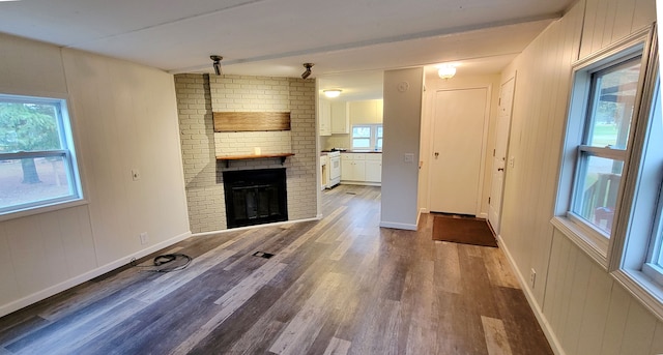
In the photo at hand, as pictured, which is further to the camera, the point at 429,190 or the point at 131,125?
the point at 429,190

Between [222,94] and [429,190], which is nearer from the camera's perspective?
[222,94]

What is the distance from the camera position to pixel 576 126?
1.69 m

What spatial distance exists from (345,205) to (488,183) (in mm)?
2479

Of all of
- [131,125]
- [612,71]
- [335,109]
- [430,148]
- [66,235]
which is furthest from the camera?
[335,109]

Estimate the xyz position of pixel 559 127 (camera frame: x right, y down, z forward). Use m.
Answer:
(1.55, -0.34, 1.81)

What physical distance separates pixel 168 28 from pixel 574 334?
11.1ft

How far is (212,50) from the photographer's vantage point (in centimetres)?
264

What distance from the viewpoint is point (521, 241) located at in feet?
8.30

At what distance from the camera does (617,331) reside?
1.17 metres

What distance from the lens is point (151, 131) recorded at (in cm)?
322

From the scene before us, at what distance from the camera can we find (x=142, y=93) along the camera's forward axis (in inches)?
122

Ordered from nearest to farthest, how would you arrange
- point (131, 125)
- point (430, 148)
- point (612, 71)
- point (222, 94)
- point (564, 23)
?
point (612, 71) → point (564, 23) → point (131, 125) → point (222, 94) → point (430, 148)

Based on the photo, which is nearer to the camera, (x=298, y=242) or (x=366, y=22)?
(x=366, y=22)

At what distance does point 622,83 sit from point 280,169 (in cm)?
363

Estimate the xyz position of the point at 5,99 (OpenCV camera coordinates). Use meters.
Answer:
(-2.61, -0.62, 2.14)

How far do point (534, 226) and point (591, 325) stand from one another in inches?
39.7

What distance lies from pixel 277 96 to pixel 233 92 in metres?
0.61

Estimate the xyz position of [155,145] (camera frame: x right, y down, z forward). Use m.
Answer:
(-2.15, -0.39, 3.28)

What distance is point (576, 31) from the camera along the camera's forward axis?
1.68 meters

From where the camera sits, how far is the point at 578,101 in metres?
1.67

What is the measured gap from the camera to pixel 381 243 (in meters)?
3.45

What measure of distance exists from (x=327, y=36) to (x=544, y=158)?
201 centimetres
